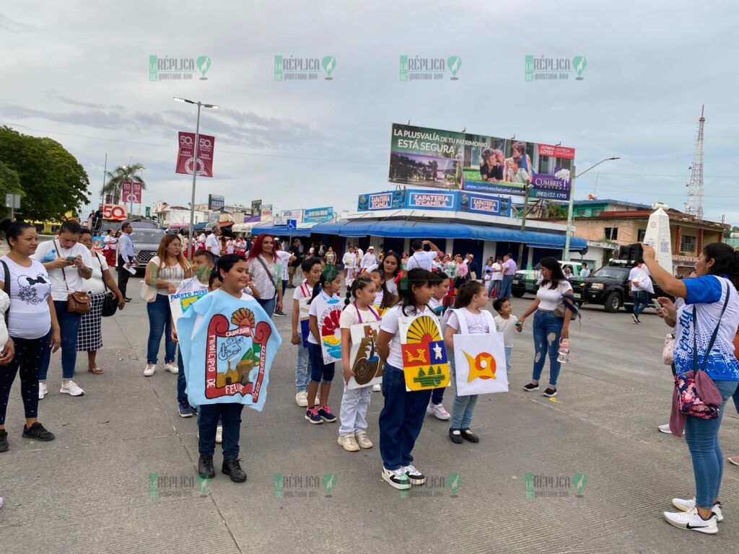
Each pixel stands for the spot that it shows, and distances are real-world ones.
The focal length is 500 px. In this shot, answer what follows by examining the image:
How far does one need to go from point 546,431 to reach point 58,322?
5.23 meters

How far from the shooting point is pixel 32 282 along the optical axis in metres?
3.93

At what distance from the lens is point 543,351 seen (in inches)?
242

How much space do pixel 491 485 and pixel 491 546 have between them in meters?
0.81

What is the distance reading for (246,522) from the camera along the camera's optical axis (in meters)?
3.11

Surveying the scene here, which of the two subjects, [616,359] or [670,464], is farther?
[616,359]

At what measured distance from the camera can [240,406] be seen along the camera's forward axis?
3609 millimetres

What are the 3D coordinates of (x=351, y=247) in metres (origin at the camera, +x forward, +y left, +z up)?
(23.22, 0.81, 1.35)

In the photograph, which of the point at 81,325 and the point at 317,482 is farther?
the point at 81,325

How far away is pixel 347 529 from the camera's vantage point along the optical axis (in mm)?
3115

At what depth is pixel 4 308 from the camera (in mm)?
3217

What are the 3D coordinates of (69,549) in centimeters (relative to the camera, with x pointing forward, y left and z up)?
(274, 163, -148)

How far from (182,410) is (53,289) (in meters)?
1.87

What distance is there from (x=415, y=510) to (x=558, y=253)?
3155 cm

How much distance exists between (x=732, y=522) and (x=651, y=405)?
2.77 metres

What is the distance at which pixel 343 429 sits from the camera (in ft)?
14.4

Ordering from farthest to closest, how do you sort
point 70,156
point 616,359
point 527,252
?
point 70,156
point 527,252
point 616,359

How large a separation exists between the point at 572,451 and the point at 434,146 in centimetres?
3062

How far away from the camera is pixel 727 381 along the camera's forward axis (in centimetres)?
331

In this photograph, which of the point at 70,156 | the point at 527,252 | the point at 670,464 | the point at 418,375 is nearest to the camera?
the point at 418,375

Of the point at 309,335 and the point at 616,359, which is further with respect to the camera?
the point at 616,359

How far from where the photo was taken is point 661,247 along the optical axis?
38.0 feet

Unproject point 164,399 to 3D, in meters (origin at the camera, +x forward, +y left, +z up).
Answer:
(5.34, 2.17, -1.30)
